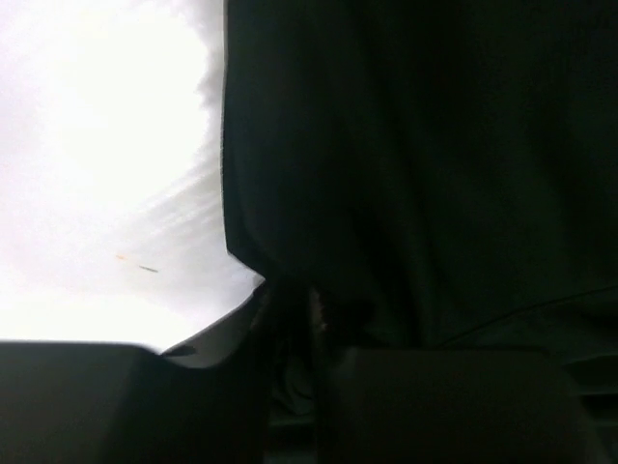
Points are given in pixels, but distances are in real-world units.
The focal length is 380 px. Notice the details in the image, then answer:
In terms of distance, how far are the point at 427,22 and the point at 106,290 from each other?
14.8cm

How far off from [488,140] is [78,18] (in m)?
0.13

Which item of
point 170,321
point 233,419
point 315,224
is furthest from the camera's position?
point 170,321

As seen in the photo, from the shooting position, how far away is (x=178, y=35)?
10.7 cm

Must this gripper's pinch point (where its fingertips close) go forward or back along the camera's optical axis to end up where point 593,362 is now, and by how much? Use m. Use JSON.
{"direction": "forward", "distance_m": 0.040}

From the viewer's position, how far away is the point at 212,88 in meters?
0.12

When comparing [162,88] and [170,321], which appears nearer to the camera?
[162,88]

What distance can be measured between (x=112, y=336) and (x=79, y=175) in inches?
3.01

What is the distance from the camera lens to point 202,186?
132 millimetres

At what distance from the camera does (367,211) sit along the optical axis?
133 millimetres

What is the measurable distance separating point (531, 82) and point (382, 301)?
92 millimetres

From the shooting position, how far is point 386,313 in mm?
160

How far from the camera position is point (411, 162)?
125 mm

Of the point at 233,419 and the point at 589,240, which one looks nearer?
the point at 233,419

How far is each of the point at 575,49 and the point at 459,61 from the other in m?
0.03

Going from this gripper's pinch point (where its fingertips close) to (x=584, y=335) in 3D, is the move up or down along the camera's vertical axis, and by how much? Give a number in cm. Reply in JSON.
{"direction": "down", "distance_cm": 2.9}

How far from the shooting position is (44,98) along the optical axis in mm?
113

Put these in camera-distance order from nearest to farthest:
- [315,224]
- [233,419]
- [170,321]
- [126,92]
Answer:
1. [233,419]
2. [126,92]
3. [315,224]
4. [170,321]

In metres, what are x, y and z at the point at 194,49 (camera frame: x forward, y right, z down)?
(0.110, -0.033, -0.054)

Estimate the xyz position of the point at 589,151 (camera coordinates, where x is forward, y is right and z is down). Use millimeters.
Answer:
(124, 92, -28)

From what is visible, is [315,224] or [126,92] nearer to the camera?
[126,92]

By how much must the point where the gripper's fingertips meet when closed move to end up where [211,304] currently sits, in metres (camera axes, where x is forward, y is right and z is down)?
(0.011, -0.035, 0.012)

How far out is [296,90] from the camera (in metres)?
0.11

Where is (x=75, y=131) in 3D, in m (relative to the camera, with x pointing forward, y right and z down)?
(0.119, -0.074, -0.033)

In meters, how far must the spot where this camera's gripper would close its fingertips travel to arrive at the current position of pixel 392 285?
0.04

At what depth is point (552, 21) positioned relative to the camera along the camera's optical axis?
4.09 inches

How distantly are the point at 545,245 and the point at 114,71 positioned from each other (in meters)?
0.16
